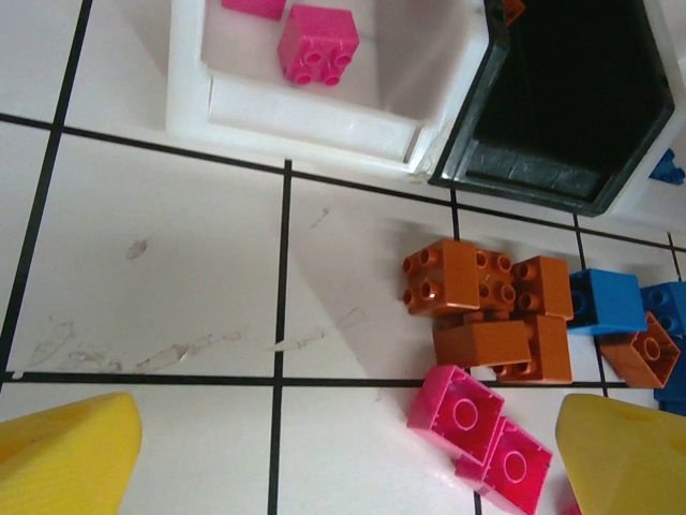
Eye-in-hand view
- If a cloth is pulled across the picture starting from the right edge, which gets covered first: the pink brick near (510,477) or the magenta-pink lego near (319,38)?
= the pink brick
- If this photo were rotated 90 degrees clockwise, would the magenta-pink lego near (319,38) be below or above the pink brick near (510,477)?
= above
- Would the orange-brown lego near (644,356) sit on the right once the photo is rotated through 180 degrees?
= no
